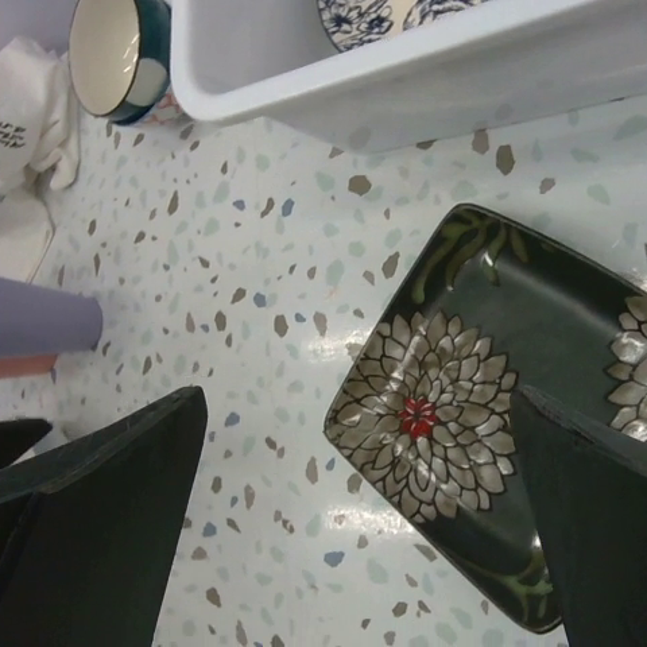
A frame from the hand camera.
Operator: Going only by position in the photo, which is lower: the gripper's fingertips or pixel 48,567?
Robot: Pixel 48,567 is lower in the photo.
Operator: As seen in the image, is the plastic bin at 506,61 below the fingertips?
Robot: No.
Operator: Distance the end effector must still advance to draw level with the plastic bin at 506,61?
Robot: 6.7 in in the pointing direction.
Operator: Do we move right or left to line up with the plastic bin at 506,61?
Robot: The answer is right.
